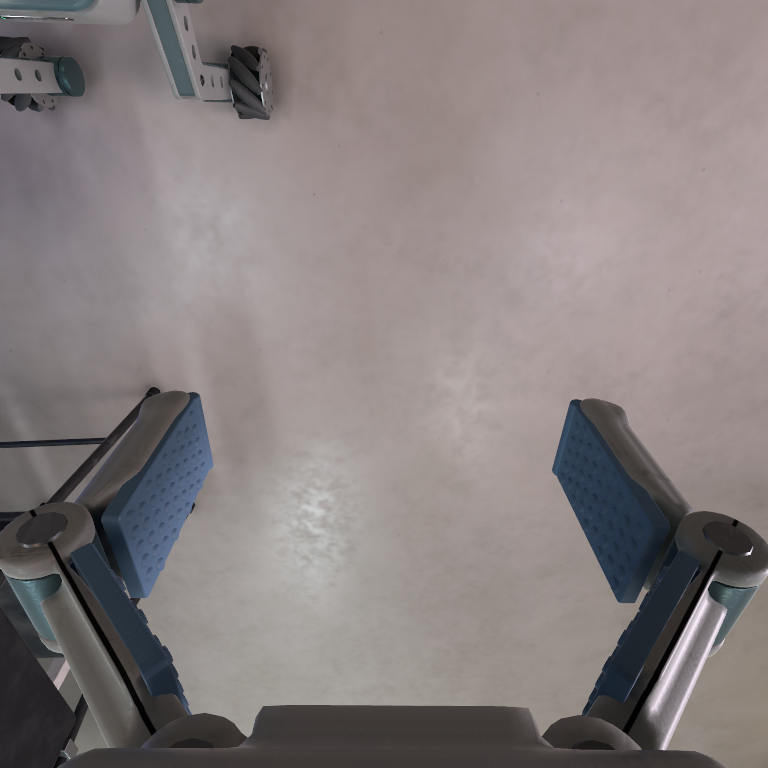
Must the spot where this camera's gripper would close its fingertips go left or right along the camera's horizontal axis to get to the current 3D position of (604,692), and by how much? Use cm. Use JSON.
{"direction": "right", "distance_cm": 3.2}

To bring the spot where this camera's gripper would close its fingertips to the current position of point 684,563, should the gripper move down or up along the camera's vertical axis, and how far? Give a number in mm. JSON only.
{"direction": "down", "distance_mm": 18}

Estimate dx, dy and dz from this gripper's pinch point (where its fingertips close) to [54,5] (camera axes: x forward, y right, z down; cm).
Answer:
(39.2, -35.3, -41.8)

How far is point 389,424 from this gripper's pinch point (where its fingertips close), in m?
1.18

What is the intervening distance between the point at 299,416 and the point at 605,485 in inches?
47.76

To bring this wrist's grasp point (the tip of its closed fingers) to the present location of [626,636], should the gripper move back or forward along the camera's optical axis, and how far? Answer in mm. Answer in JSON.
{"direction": "back", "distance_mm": 61}

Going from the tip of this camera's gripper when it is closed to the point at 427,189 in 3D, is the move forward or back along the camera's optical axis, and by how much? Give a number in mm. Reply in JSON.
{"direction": "forward", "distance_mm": 866}

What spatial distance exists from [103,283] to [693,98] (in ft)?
4.12

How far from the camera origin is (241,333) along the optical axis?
1167 millimetres

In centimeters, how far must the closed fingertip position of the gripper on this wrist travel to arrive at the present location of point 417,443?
121.7

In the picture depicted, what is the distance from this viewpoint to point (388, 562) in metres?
1.59

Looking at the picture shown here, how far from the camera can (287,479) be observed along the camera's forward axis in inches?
55.31

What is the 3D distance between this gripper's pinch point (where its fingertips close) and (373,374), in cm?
109.2

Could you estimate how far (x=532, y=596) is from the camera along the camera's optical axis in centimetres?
168.6

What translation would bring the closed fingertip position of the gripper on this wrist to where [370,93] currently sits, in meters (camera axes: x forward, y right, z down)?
(0.779, -0.025, -0.551)

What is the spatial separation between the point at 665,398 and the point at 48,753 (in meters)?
1.50

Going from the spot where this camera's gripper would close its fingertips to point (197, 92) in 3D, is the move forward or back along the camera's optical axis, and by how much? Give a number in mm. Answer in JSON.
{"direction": "forward", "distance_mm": 557}

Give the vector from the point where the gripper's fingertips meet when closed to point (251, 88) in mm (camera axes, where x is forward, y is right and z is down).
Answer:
(683, -220, -503)

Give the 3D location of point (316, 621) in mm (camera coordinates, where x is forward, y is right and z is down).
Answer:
(1752, -240, 843)

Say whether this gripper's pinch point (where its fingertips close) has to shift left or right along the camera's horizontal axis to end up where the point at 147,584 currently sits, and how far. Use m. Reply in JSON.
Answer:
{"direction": "left", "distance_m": 0.050}
